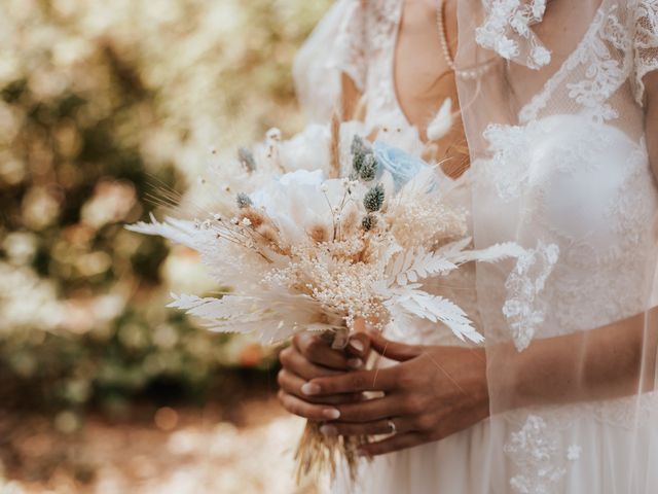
Query: How long would a straight line from the bouquet at (327,251) to the white flower at (301,203) be? Answer in meters. Tell me briefly.
Result: ~0.052m
Query: Does the gap between the lens and the white flower at (301,203) exceed 2m? (Y/N)
Result: N
Query: Depth estimate for the point at (246,318), please. Answer in meters. Tell me briefly.
Result: About 1.043m.
Query: The point at (644,90) to the point at (246,318), how far? Answer in meters. Answer in a sentence.
Result: I'd say 0.453m.
Query: If I'm looking through this camera, how far away is the bouquet? Answer in meters. Answer in a sentence.
Result: It's 0.971m away.
